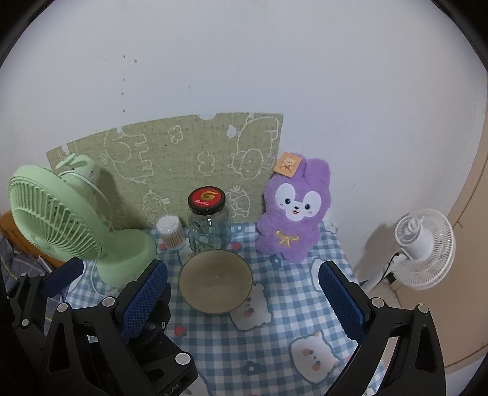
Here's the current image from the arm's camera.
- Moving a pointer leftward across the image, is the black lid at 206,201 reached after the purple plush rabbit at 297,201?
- yes
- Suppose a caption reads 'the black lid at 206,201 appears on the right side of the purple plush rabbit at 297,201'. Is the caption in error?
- yes
